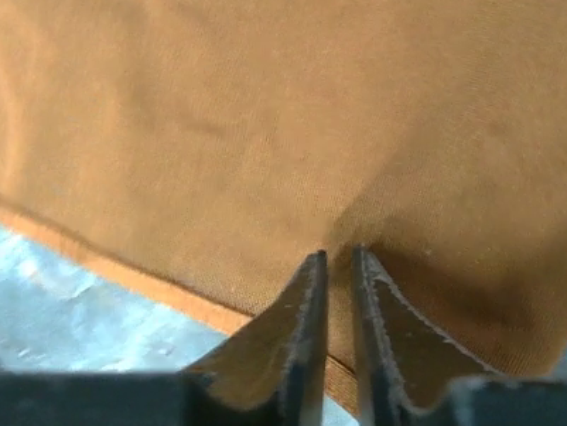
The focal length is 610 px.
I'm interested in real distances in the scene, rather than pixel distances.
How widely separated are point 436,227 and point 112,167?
10.0 cm

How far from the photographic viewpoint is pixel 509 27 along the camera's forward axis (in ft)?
0.404

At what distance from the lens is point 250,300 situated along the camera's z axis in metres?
0.171

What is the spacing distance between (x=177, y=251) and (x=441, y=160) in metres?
0.084

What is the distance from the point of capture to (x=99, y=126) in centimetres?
18.6

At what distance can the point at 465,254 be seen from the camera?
136 mm

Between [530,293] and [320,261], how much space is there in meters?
0.048

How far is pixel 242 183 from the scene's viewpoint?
0.164 m

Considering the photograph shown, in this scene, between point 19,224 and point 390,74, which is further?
point 19,224

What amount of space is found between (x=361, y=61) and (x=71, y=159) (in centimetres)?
10.1

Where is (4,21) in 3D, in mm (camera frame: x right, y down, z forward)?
(-86, -59, 197)

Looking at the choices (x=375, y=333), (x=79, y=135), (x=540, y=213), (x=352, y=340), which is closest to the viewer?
(x=375, y=333)

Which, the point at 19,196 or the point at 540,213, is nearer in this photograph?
the point at 540,213

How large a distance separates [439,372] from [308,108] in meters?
0.087

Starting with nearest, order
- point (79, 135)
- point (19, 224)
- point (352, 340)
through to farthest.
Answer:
1. point (352, 340)
2. point (79, 135)
3. point (19, 224)

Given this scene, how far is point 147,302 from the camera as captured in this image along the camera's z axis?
0.632ft

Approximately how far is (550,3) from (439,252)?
0.193 ft

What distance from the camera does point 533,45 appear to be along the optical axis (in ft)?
0.399

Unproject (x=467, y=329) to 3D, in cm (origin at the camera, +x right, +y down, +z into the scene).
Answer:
(4.3, 2.7, 13.9)

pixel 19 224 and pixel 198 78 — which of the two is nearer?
pixel 198 78

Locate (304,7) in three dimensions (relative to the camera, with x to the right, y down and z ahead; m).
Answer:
(0.005, -0.049, 0.145)

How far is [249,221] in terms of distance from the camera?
0.166m

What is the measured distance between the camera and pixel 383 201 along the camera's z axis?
14.5 centimetres
